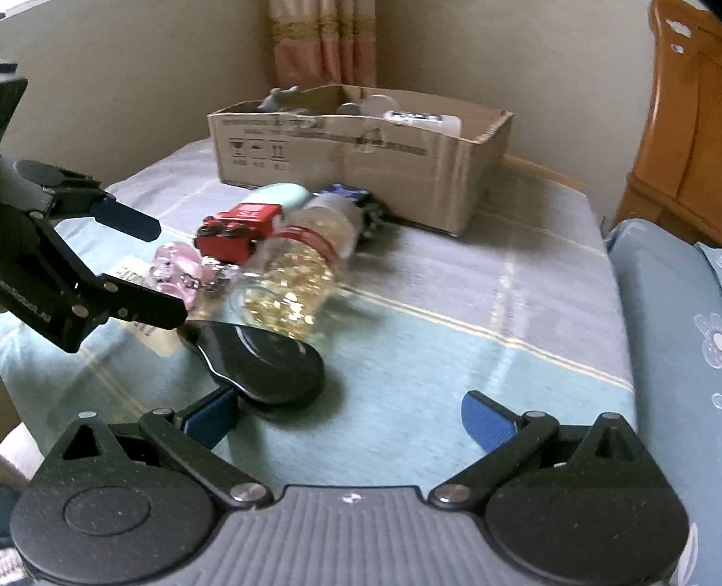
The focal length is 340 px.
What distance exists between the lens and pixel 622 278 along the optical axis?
0.493 metres

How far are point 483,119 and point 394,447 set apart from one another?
1.357ft

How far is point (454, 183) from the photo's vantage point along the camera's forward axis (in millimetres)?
225

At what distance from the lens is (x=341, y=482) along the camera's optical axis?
12.3 cm

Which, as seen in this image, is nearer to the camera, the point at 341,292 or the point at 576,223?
the point at 341,292

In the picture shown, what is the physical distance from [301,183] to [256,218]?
3.32 inches

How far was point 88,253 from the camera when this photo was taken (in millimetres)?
240

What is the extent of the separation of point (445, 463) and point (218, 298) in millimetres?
155

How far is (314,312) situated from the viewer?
7.08 inches

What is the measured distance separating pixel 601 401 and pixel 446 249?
0.490 feet

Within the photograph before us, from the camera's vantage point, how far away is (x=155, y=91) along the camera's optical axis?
20.02 inches

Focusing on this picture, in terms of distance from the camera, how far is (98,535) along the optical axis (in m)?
0.032

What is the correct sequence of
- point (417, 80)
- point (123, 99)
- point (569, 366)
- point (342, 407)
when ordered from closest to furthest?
point (342, 407), point (569, 366), point (123, 99), point (417, 80)

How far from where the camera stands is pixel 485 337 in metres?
0.184

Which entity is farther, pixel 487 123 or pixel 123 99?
pixel 123 99

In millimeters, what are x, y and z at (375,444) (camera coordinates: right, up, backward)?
(7, -64, -137)

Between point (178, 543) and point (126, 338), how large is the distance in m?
0.175

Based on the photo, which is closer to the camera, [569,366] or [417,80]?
[569,366]

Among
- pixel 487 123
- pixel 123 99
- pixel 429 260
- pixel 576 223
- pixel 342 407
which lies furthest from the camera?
pixel 123 99

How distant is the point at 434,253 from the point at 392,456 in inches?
5.93

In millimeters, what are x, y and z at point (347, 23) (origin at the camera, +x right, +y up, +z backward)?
(-24, 624, -623)

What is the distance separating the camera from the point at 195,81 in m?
0.574

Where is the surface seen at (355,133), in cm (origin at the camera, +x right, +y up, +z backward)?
(-0.3, 11.7, -23.5)
